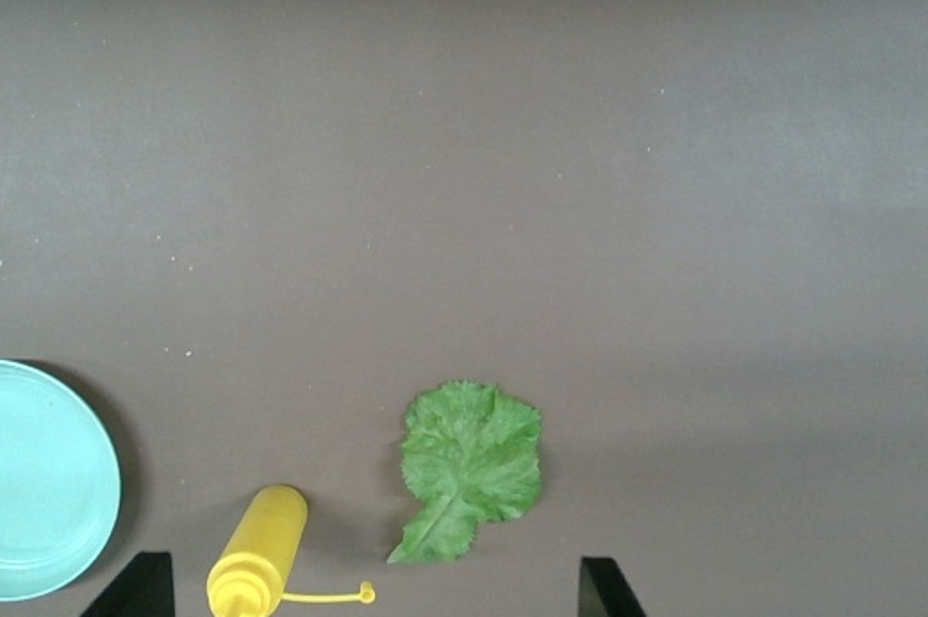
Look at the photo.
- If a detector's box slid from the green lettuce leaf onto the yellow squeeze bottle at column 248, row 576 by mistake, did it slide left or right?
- Left
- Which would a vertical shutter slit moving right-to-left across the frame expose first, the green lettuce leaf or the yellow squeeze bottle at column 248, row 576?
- The green lettuce leaf
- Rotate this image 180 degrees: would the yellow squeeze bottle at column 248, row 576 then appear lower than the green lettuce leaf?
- No
